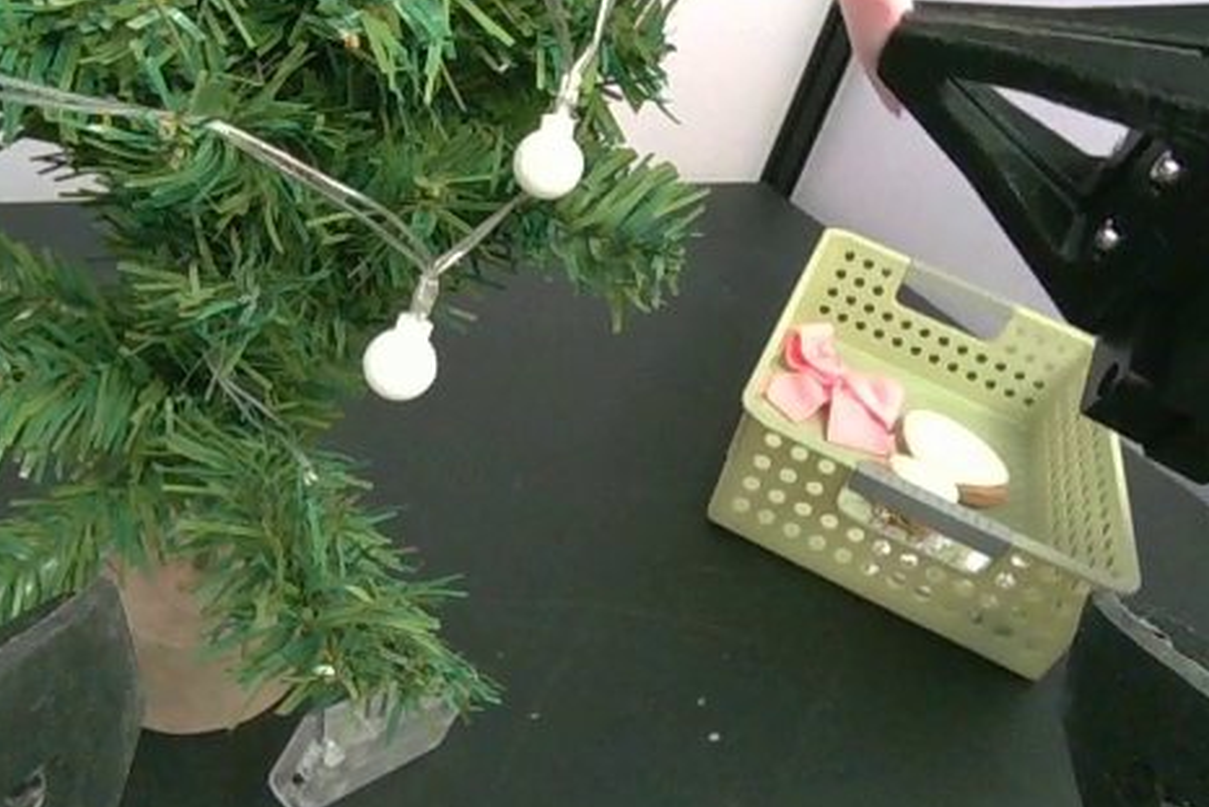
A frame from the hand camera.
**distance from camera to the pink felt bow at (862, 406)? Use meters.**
around 0.689 meters

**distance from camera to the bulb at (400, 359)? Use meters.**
around 0.214 meters

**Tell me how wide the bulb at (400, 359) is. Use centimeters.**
around 1.5 centimeters

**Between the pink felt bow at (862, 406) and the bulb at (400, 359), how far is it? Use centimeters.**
around 52.7 centimeters

